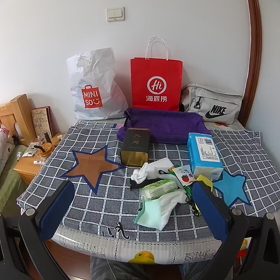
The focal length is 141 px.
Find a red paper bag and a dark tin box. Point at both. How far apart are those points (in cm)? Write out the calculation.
Red paper bag: at (156, 84), depth ≈ 58.1 cm
Dark tin box: at (136, 146), depth ≈ 40.0 cm
Difference across the image ≈ 28.8 cm
Depth difference = 58.1 - 40.0 = 18.1 cm
Distance = √(difference across the image² + depth difference²) = √(28.8² + 18.1²) = 34.0 cm
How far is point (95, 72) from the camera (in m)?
0.492
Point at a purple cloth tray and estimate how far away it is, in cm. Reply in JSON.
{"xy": [163, 125], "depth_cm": 60.0}
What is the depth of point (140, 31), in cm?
53.3
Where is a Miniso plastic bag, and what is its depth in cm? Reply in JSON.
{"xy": [95, 86], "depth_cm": 51.8}
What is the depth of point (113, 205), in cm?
31.7
